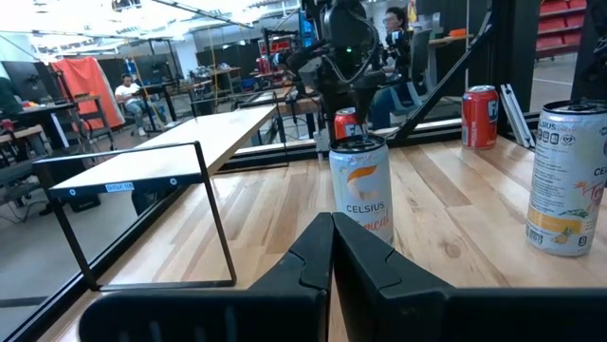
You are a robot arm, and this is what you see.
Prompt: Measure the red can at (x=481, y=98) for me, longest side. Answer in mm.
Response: End to end, the red can at (x=481, y=98) spans about 130 millimetres.

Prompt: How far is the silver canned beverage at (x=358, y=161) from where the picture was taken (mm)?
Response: The silver canned beverage at (x=358, y=161) sits 281 millimetres from the camera.

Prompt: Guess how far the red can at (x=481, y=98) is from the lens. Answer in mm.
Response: The camera is separated from the red can at (x=481, y=98) by 622 millimetres.

